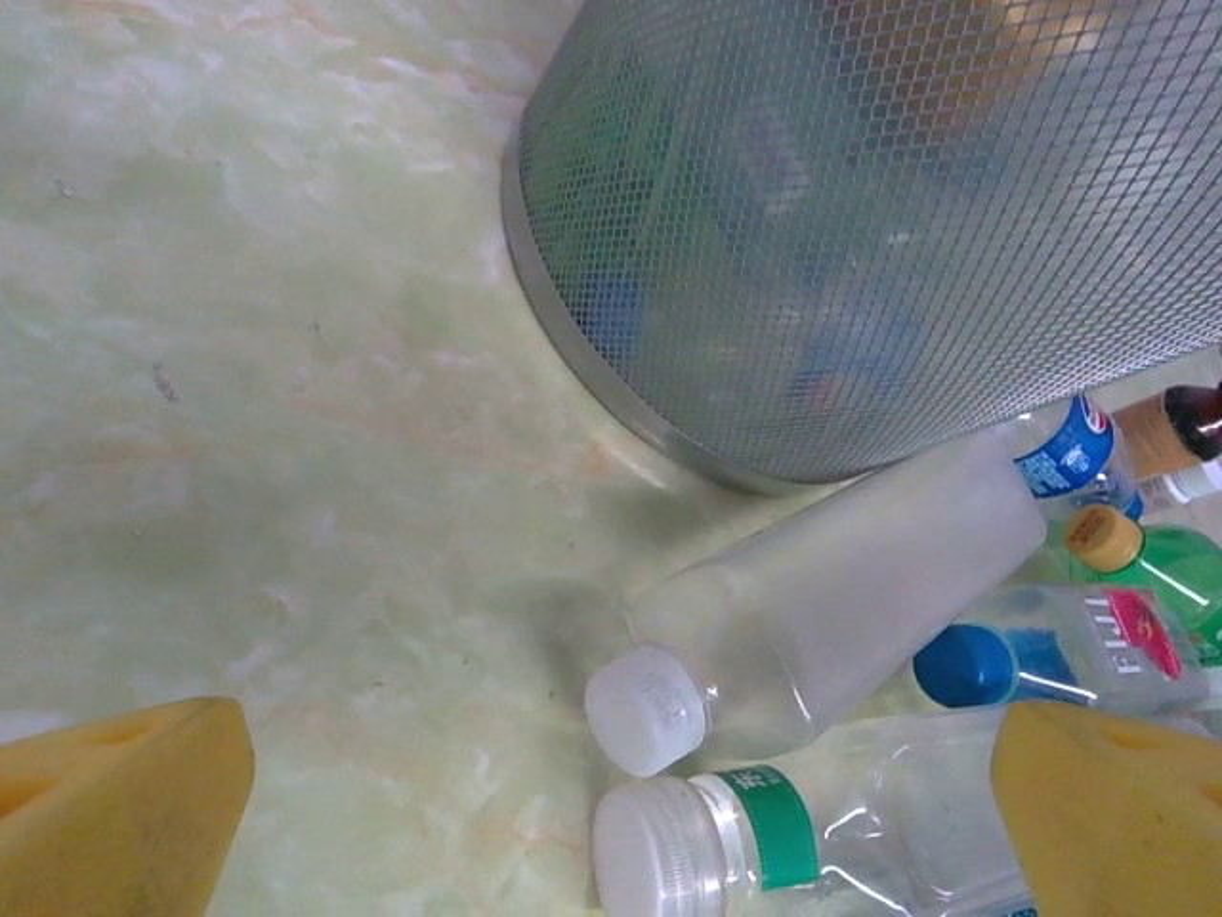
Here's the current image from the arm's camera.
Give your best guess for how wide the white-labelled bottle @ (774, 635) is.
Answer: 5.6 centimeters
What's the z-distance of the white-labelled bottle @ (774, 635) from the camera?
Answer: 20.4 centimeters
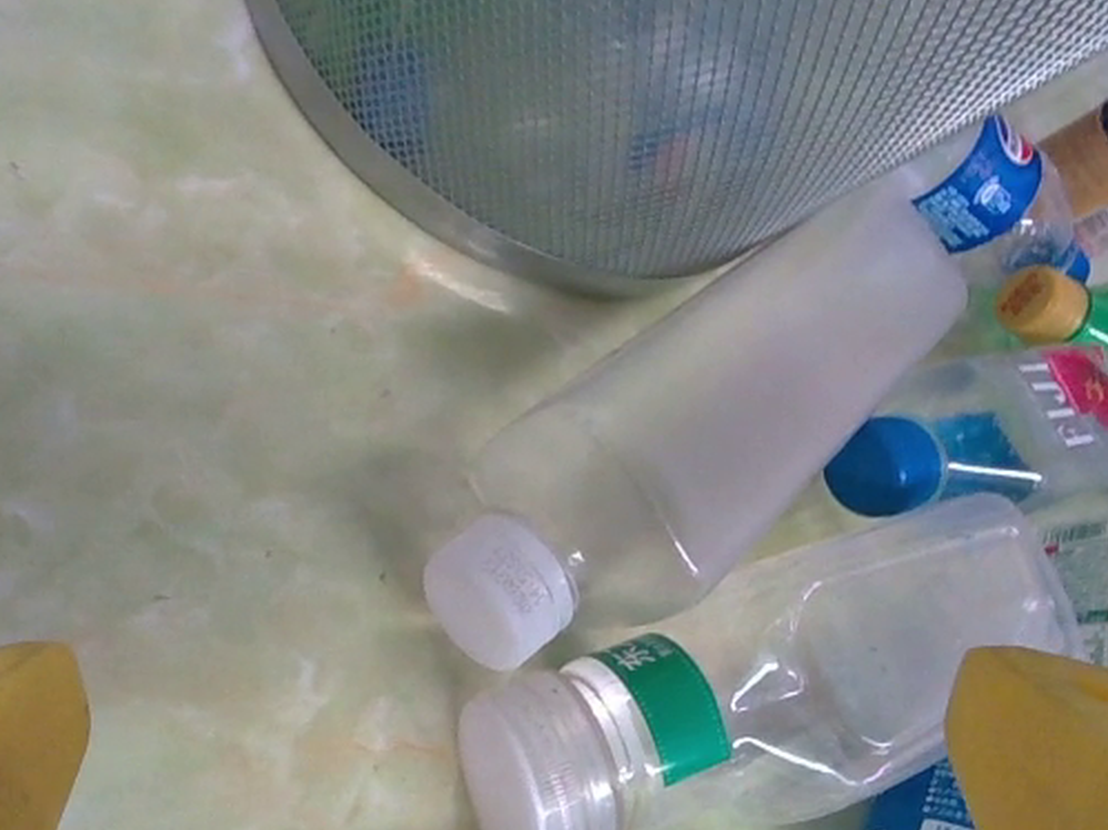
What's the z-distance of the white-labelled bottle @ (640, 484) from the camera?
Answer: 19.1 centimeters
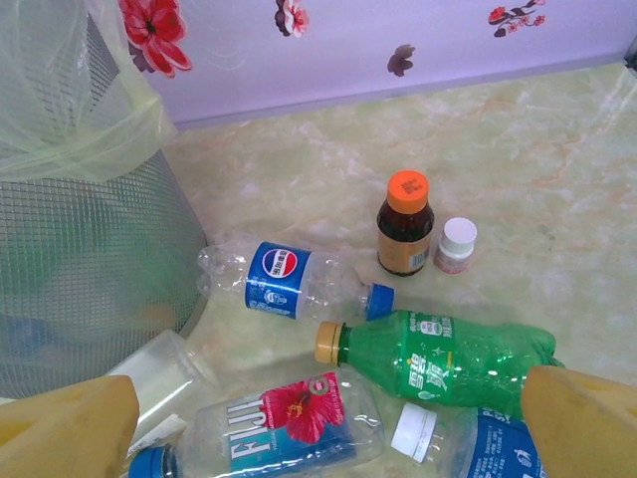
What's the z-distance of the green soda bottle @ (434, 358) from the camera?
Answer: 24.4 centimeters
